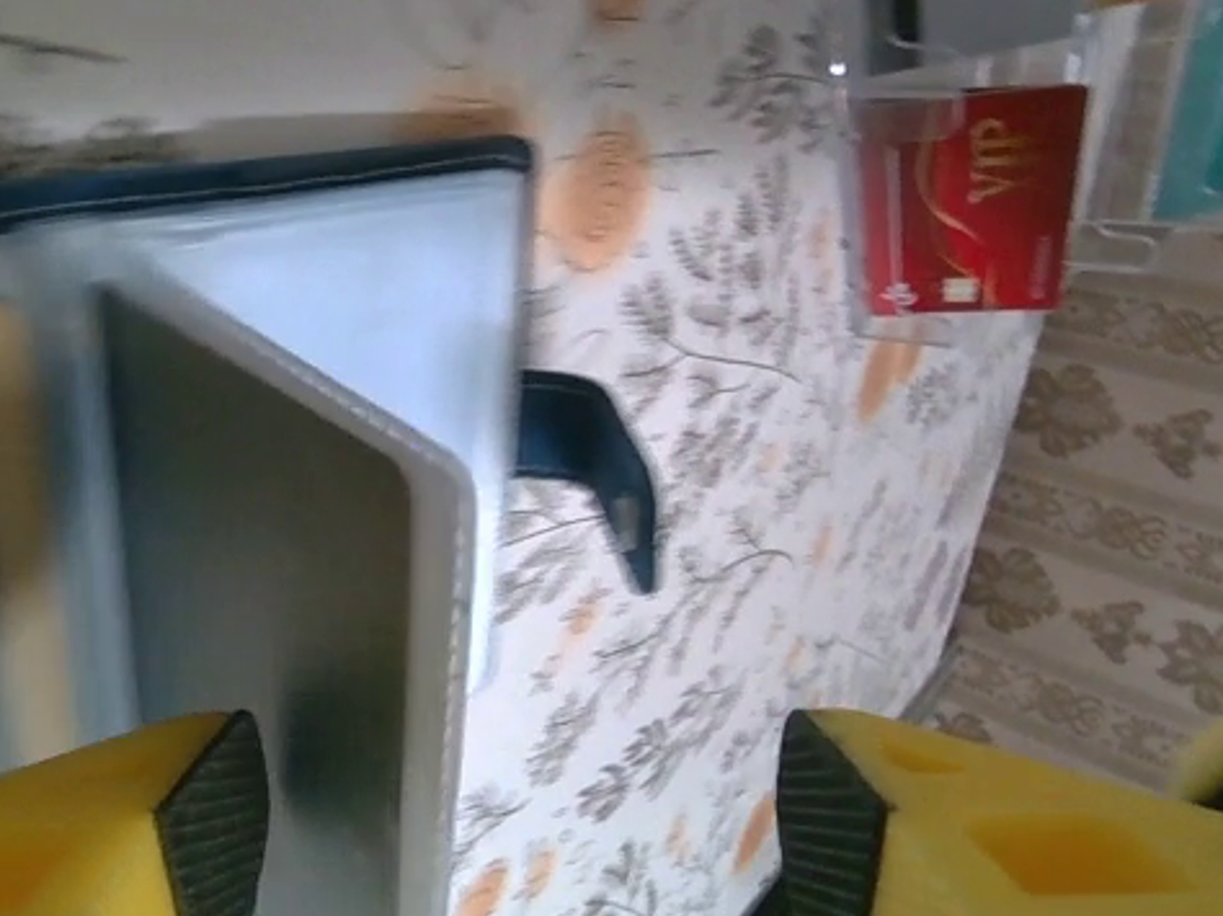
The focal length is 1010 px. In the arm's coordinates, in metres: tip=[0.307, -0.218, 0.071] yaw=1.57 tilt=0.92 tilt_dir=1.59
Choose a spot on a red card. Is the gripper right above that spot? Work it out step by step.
Red card: at (968, 192)
Spot straight below the gripper: (147, 547)
Error right in the picture ≈ 0.244 m
Error up in the picture ≈ -0.001 m
Picture right, in the arm's axes = (cos(yaw), sin(yaw)) = (cos(1.57), sin(1.57)) = (0.001, 1.000)
Picture up, in the arm's axes = (-sin(yaw), cos(yaw)) = (-1.000, 0.001)
Move = error right × picture right + error up × picture up = 0.244 × (0.001, 1.000) + (-0.001) × (-1.000, 0.001) = (0.001, 0.244) m
Target = tip + move = (0.307, -0.218) + (0.001, 0.244) = (0.308, 0.026) m
Distance to move = √(0.001² + 0.244²) = 0.244 m
Lined up (within 0.02 m)? 0.244 ≥ 0.02, so no
